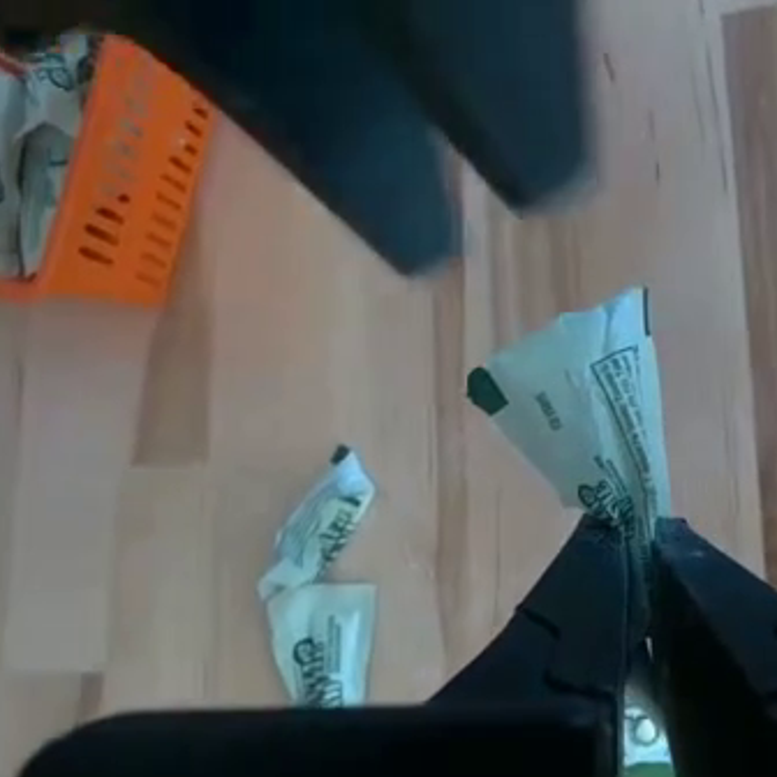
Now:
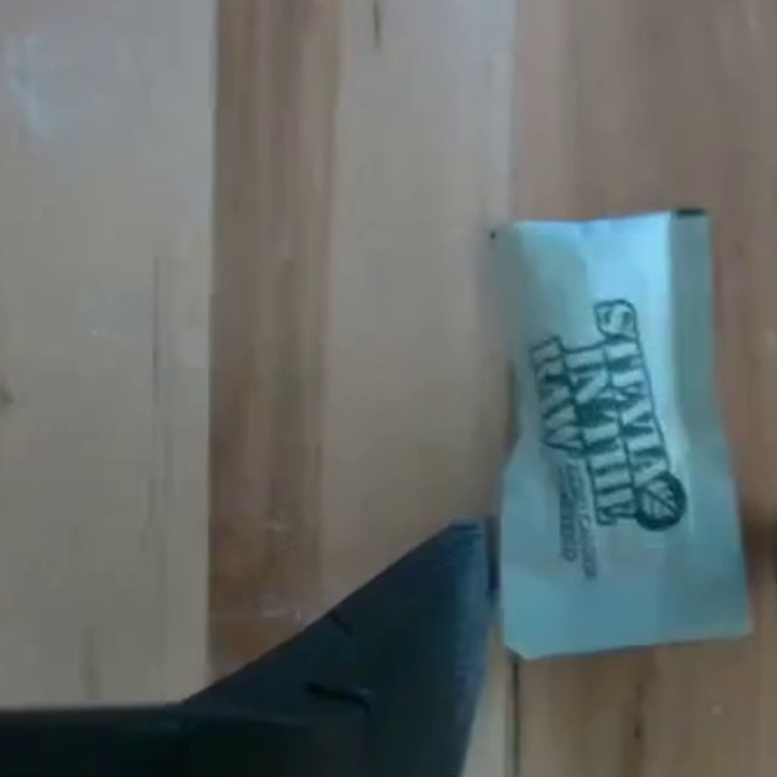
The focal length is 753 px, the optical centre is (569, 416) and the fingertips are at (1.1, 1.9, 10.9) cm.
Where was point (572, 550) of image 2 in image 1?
out of view
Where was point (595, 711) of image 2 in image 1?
out of view
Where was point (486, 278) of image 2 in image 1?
out of view
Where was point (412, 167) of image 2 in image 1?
out of view
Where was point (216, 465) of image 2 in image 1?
[763, 488]
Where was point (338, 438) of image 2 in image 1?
out of view
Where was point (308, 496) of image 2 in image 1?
out of view
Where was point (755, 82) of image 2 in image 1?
out of view
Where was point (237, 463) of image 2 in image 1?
[774, 489]
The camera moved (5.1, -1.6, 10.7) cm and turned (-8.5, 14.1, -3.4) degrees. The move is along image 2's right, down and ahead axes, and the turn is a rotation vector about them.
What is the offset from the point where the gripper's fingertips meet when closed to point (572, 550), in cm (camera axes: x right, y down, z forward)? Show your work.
Match in image 1: out of view, so can't triangulate
Estimated depth ≈ 10.4 cm
Right of the camera = (x - centre x) · depth / focal length = (572 - 569) · 10.4 / 753 = 0.0 cm
Down from the camera = (y - centre y) · depth / focal length = (550 - 416) · 10.4 / 753 = 1.9 cm
From the fingertips = (right, down, depth) - fingertips = (0.0, 1.9, 10.4) - (1.1, 1.9, 10.9) = (-1.1, 0.0, -0.5) cm
Between the fingers? yes
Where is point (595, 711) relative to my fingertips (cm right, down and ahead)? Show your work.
Match in image 1: out of view, so can't triangulate
Estimated depth ≈ 10.7 cm
Right of the camera = (x - centre x) · depth / focal length = (595 - 569) · 10.7 / 753 = 0.4 cm
Down from the camera = (y - centre y) · depth / focal length = (711 - 416) · 10.7 / 753 = 4.2 cm
From the fingertips = (right, down, depth) - fingertips = (0.4, 4.2, 10.7) - (1.1, 1.9, 10.9) = (-0.7, 2.3, -0.2) cm
Between the fingers? no
